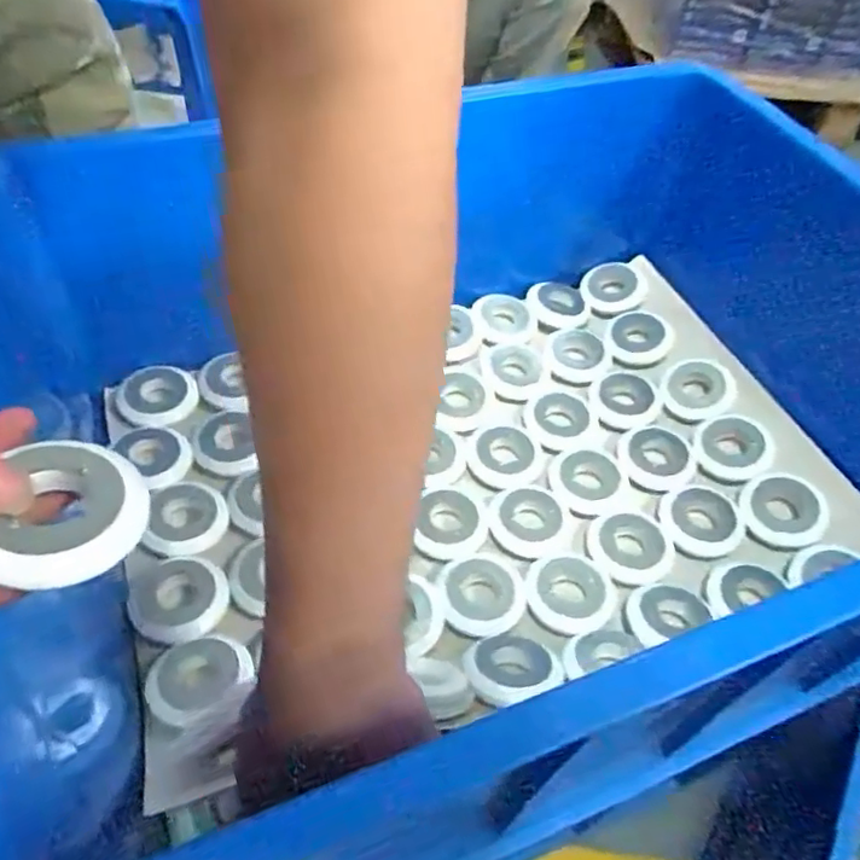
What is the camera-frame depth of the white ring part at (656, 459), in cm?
52.4
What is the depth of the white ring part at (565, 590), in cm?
45.3
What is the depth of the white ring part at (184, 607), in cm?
42.6
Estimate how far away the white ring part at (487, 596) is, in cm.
45.2
